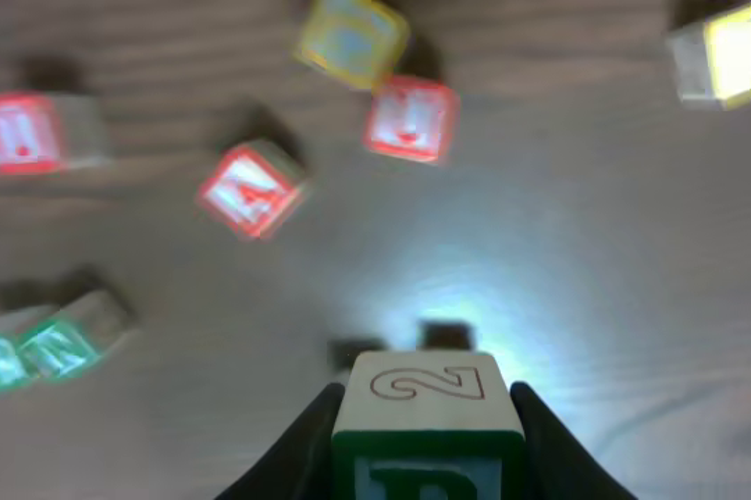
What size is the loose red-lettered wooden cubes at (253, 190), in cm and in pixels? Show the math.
Physical size ~ 4.1 cm
Endpoints: (228, 224), (282, 151)
Size in pixels = sqrt((282 - 228)**2 + (224 - 151)**2) = 91 px
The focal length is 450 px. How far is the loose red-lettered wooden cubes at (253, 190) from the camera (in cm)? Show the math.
Depth = focal length * physical size / size in pixels = 450 * 4.1 / 91 = 20.3 cm
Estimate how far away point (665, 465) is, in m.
0.270
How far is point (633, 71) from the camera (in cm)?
20.1
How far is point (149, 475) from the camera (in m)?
0.276
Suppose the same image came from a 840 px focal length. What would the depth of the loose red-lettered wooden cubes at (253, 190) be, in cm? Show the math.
Depth = focal length * physical size / size in pixels = 840 * 4.1 / 91 = 37.8 cm
